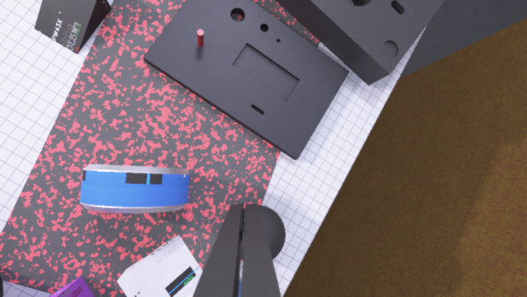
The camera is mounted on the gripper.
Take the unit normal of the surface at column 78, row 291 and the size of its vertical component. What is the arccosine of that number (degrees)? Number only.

90

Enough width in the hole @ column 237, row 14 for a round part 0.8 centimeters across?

yes

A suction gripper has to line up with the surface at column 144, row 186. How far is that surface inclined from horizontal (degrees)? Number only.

16

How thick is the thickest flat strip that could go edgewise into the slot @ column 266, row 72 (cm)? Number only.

3.1

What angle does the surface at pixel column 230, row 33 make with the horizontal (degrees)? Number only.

0

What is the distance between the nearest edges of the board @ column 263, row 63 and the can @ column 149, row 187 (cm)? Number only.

7.4

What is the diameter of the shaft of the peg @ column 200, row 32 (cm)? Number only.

0.6

